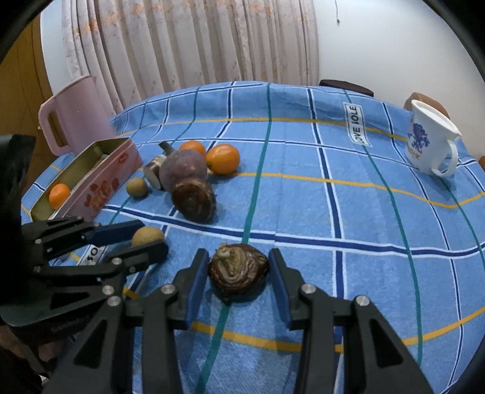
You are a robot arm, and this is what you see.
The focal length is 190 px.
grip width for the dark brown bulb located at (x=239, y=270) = 3 centimeters
